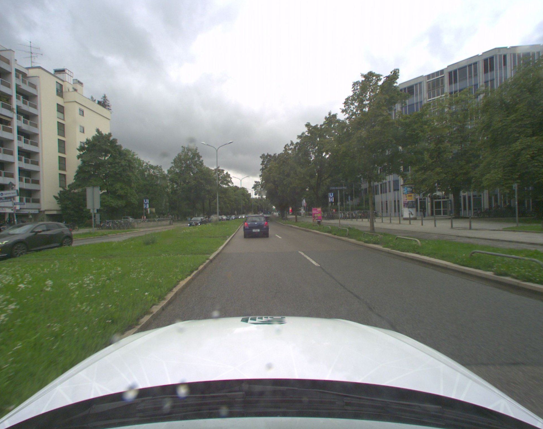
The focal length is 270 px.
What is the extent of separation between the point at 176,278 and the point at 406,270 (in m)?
5.63

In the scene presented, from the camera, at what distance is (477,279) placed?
21.0 ft

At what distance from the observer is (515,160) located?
21195 millimetres

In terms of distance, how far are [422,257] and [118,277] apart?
8330 mm

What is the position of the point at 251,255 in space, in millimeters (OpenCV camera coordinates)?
(-784, 1517, 10150)

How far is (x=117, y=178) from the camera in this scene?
148 ft

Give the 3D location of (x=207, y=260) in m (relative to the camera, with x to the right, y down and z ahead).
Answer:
(-2.03, 1.42, 8.37)

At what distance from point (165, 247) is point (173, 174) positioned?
50026mm

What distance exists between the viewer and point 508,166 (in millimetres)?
21319

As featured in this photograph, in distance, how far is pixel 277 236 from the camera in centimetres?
1830

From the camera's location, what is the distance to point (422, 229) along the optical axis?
58.0 feet

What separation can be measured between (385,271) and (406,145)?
30.4 feet

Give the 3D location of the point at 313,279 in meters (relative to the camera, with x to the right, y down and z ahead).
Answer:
(0.96, 1.51, 6.52)

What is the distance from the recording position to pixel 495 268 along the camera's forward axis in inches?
248

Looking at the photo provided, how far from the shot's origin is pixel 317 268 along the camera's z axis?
7.61 metres

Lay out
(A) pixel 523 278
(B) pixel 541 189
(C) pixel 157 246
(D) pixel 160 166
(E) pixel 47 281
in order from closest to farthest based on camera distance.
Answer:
(E) pixel 47 281 → (A) pixel 523 278 → (C) pixel 157 246 → (B) pixel 541 189 → (D) pixel 160 166

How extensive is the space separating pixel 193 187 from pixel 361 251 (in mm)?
53577

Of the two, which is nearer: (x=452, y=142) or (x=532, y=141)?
(x=532, y=141)

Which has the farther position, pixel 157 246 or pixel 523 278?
pixel 157 246

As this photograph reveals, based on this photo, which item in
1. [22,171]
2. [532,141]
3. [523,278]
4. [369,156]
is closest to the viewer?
[523,278]

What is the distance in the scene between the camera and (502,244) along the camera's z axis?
1031cm

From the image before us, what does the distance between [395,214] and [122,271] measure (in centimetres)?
5057

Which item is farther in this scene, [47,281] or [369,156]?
[369,156]
